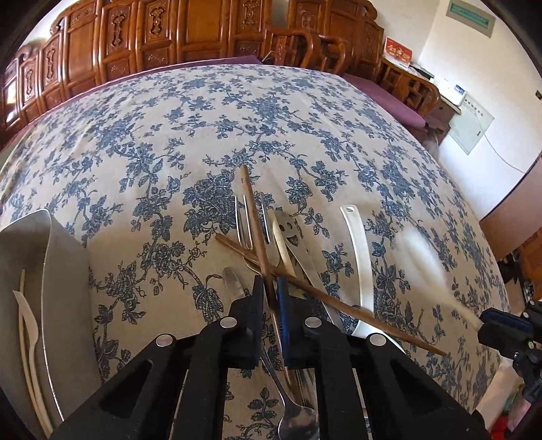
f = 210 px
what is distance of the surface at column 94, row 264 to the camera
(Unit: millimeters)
roughly 120 mm

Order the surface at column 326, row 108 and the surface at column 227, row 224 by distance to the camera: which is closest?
the surface at column 227, row 224

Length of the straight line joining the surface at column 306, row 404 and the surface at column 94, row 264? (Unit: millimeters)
roughly 184 mm

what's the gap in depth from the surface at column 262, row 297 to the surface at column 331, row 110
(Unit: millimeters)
roughly 209 mm

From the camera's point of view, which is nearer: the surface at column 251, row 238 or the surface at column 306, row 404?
the surface at column 306, row 404

